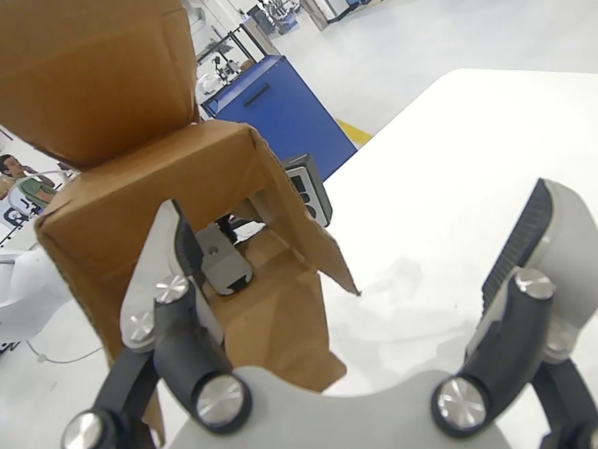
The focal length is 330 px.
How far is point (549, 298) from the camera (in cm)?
7.5
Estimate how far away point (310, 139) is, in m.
1.614
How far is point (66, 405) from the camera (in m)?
2.348
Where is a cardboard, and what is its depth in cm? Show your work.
Pixel: (86, 67)
Opposite edges: (50, 256), (257, 132)
Apparent size = √((257 − 50)² + (256 − 132)²) = 241 px
Actual size ≈ 8.8 cm
Depth = focal length × actual size / apparent size = 330 × 8.8 / 241 = 12.0 cm
